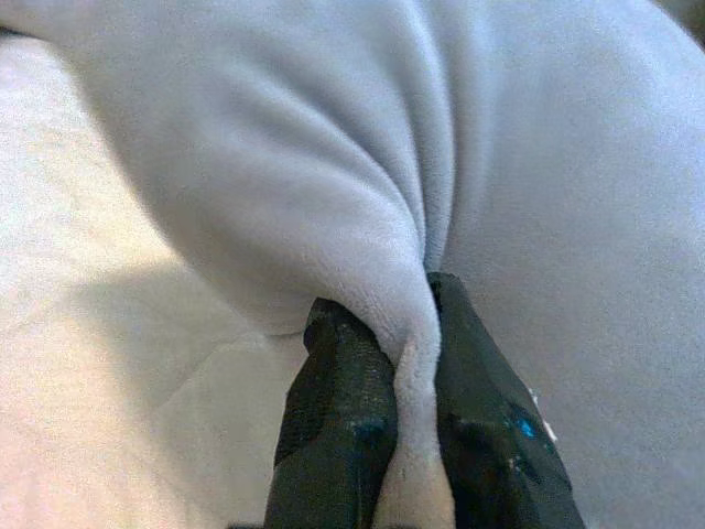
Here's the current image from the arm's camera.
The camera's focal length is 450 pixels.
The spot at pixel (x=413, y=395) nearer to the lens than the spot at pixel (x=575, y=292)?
yep
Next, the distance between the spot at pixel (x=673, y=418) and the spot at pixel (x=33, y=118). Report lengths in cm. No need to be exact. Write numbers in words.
sixty-three centimetres
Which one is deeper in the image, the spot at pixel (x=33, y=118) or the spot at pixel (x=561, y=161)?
the spot at pixel (x=33, y=118)
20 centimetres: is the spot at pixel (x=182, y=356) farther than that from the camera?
yep
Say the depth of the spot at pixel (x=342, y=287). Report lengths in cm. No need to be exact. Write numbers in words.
seven centimetres
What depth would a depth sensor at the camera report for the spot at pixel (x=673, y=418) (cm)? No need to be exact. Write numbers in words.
eight centimetres
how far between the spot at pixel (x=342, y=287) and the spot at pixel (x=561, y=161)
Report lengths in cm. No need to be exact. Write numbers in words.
six centimetres
